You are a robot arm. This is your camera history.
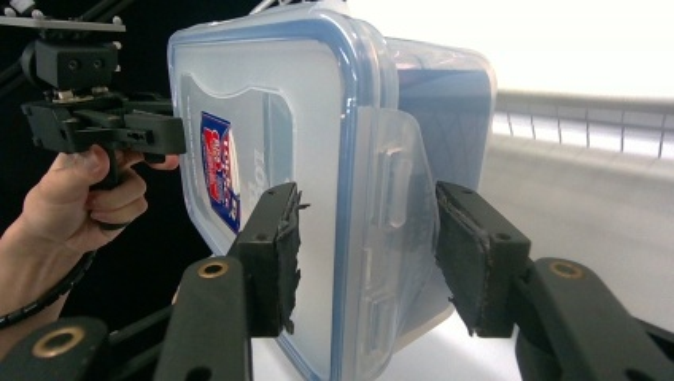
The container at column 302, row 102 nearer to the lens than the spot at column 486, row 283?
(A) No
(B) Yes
(A)

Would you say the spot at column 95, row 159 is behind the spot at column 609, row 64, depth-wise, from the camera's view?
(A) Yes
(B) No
(B)

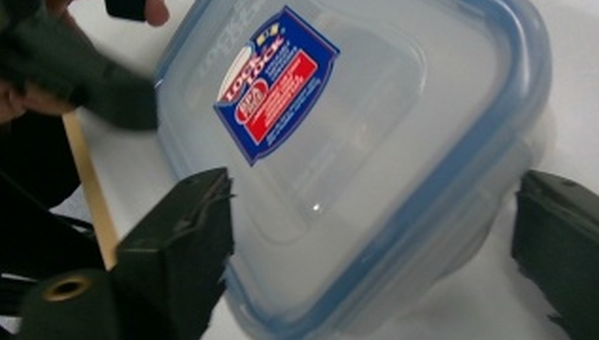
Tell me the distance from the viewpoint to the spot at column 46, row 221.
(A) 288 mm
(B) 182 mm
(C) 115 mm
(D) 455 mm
(D)

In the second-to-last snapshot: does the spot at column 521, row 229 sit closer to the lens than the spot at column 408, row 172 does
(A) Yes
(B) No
(B)

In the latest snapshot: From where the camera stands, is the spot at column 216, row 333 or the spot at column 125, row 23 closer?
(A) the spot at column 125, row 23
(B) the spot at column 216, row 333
(B)

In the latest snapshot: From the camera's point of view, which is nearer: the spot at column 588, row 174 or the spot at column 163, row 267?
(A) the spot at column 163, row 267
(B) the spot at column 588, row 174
(A)

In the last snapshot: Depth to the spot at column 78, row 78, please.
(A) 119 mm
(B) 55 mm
(A)

